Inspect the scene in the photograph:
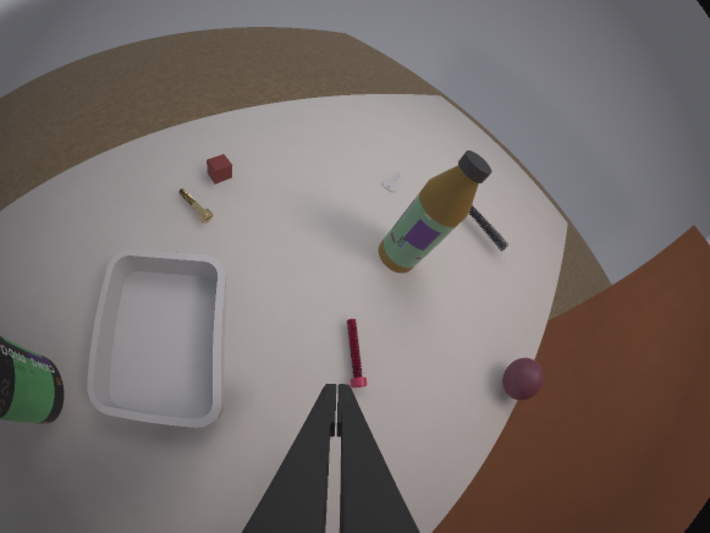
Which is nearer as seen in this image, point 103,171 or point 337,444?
point 337,444

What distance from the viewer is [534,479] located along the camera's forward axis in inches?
14.53

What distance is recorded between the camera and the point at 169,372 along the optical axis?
0.184 meters

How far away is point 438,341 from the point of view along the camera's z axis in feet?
1.002

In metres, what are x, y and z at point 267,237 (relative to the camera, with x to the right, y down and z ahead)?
(-0.097, -0.031, 0.289)

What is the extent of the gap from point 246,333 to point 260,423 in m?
0.084

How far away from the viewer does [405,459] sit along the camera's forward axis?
0.732 ft

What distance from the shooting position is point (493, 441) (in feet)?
0.861

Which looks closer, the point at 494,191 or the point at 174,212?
the point at 174,212

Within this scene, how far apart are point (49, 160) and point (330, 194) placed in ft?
7.236

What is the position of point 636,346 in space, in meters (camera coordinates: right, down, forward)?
(0.697, 0.203, 0.399)

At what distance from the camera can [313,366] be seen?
241 millimetres

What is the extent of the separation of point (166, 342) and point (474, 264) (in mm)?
413

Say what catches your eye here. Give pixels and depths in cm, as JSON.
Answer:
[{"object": "ball", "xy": [523, 379], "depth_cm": 26.8}, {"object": "cube", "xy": [219, 169], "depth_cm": 28.1}, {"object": "bolt", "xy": [355, 356], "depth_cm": 24.9}, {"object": "tray", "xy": [160, 339], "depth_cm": 19.4}, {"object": "bottle", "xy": [433, 214], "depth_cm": 25.0}]

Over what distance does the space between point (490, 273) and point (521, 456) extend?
0.491 m

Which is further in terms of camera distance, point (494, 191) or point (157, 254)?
point (494, 191)

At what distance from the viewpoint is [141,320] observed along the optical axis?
192mm

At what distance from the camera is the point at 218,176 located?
0.289 metres
